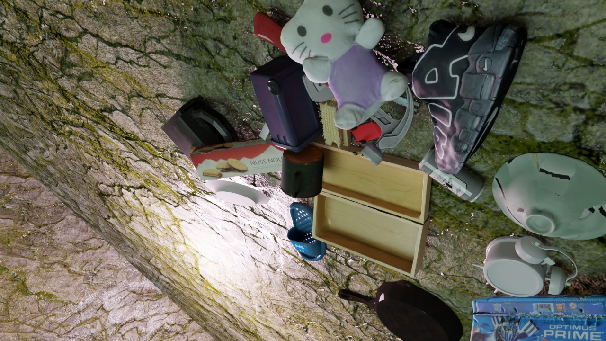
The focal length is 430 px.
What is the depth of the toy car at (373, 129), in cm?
77.9
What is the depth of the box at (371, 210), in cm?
88.9
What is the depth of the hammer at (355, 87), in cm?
70.9
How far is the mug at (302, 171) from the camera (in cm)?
84.9
